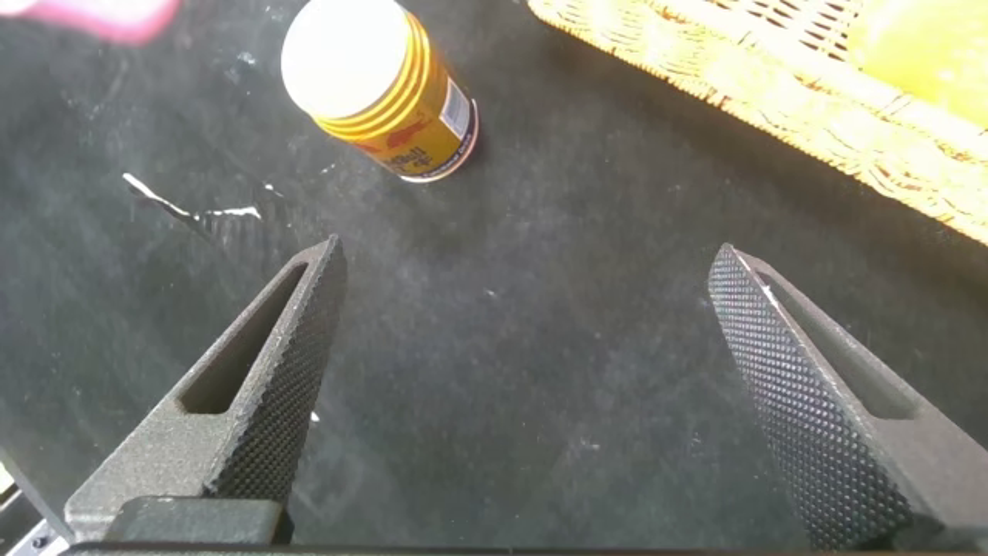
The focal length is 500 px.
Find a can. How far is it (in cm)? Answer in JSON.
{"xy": [378, 91], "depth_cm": 20.3}
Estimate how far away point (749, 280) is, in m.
0.107
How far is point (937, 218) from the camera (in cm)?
21.5
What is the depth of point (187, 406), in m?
0.079
